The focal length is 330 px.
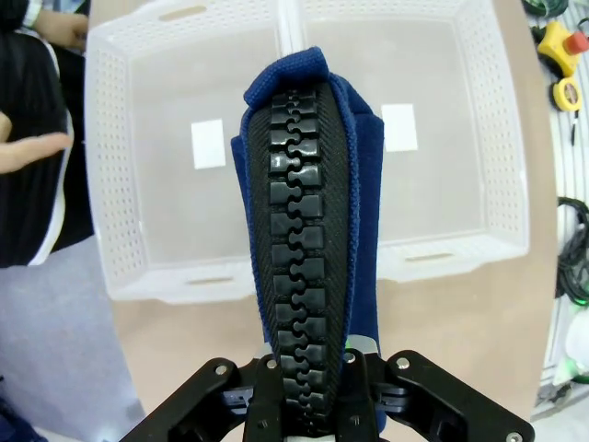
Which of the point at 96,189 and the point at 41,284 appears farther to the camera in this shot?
the point at 41,284

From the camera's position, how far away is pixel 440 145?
0.340m

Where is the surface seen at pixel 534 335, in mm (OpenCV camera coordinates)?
(334, 153, 367)

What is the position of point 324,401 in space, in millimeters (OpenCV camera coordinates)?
(7, 46, 79)

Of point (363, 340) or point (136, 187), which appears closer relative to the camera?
point (363, 340)

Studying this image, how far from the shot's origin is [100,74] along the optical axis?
28.5 cm

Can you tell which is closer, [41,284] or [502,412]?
[502,412]

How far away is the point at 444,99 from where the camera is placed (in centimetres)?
33.3

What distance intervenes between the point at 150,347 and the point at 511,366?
0.493 metres

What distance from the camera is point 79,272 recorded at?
1.362 meters

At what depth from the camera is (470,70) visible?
12.56 inches

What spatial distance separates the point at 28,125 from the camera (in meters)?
0.317

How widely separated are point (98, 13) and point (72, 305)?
5.021ft

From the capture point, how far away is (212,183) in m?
0.353

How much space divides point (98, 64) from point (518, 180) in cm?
44.7

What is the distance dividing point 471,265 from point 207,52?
1.168ft

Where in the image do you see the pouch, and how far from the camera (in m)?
[308,231], 0.071 m

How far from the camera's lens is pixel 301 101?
0.073 m
